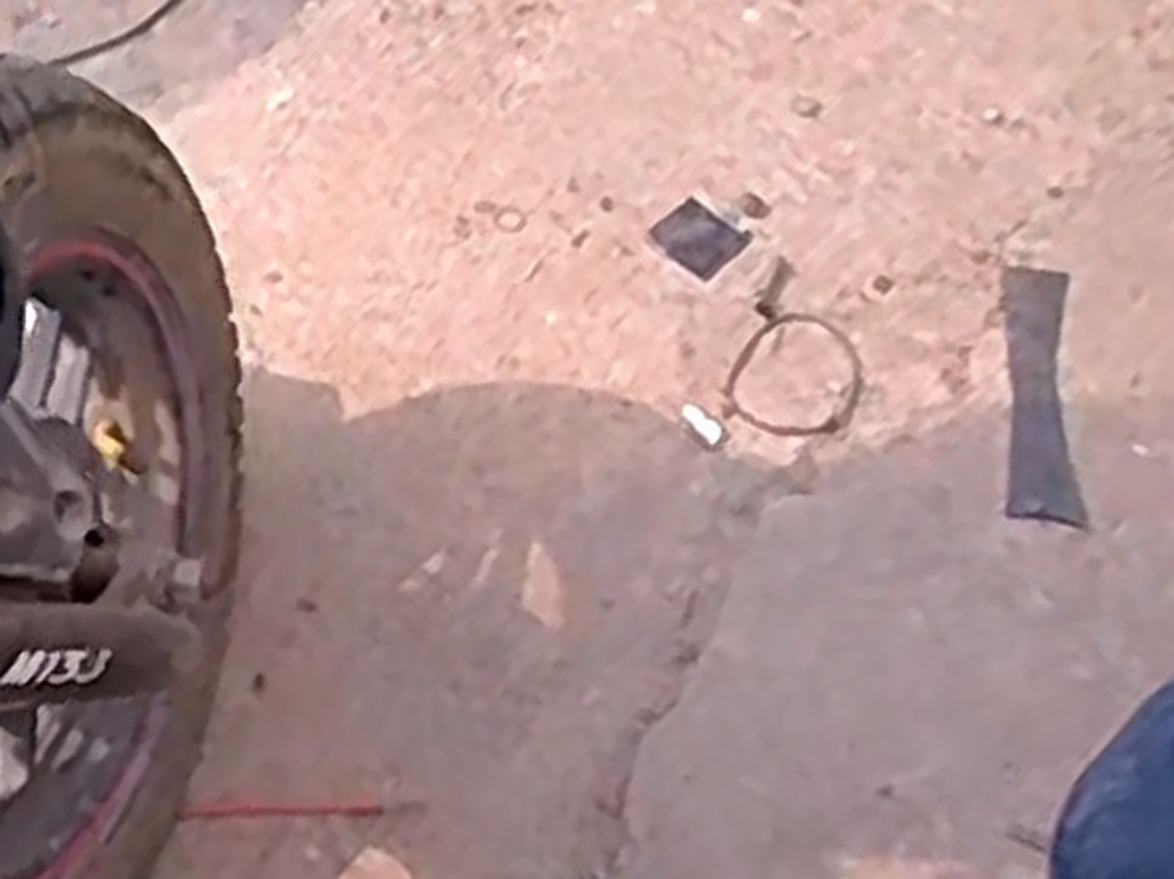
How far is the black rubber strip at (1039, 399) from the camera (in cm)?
86.7
